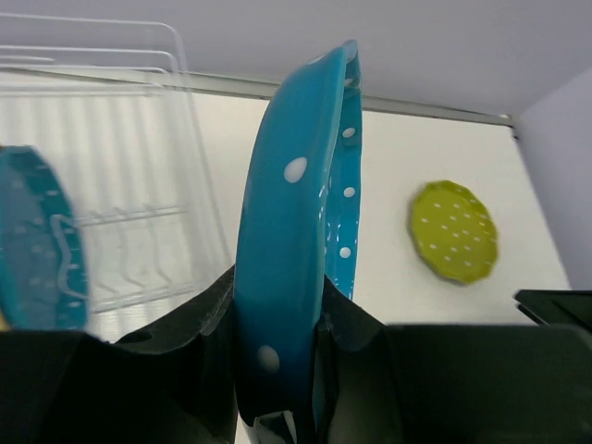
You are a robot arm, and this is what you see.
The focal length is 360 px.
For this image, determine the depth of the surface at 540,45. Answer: The depth is 651 millimetres.
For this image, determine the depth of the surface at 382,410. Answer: The depth is 40 millimetres.
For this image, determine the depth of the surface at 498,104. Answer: The depth is 832 millimetres.
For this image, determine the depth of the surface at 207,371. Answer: The depth is 71 millimetres.
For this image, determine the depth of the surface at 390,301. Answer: The depth is 575 millimetres.
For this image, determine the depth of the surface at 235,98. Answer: The depth is 595 millimetres.
